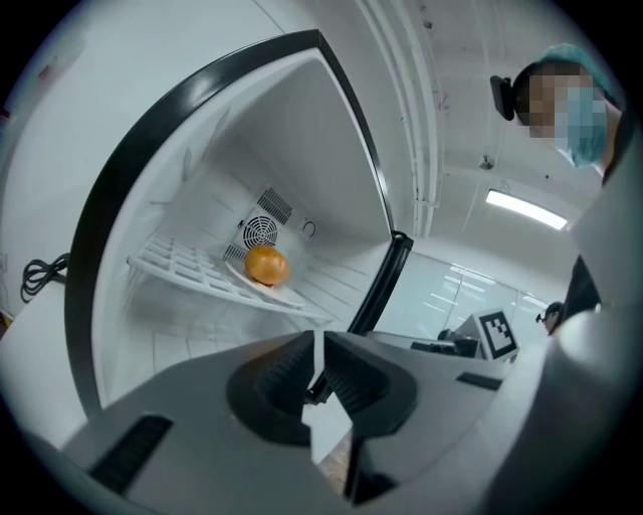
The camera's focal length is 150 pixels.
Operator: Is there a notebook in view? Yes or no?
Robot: no
Operator: What is the distance between the camera and point (213, 265), in centimetres? Round it.
Robot: The camera is 20 cm from point (213, 265).
